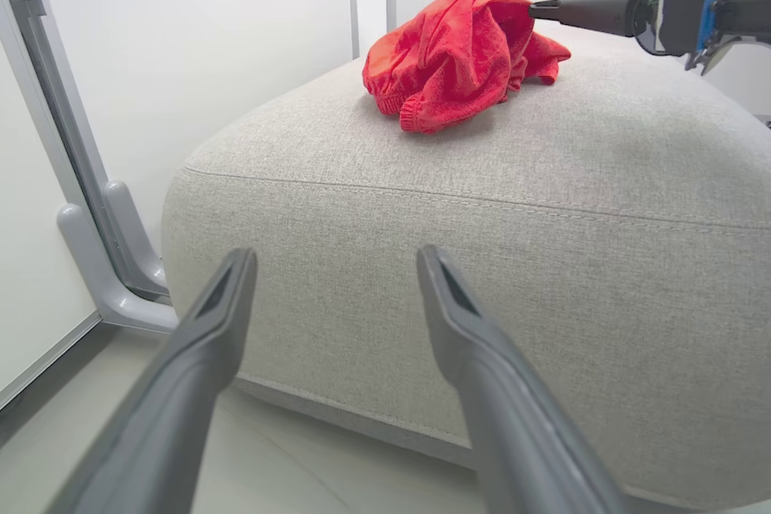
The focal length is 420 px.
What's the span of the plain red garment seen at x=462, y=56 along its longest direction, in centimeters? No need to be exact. 12 cm
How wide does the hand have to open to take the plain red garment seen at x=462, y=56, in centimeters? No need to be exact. 8 cm
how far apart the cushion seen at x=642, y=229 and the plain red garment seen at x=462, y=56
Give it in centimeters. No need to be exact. 15 cm
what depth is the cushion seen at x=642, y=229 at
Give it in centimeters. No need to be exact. 25 cm
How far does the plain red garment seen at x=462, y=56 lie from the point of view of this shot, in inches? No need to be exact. 11 in
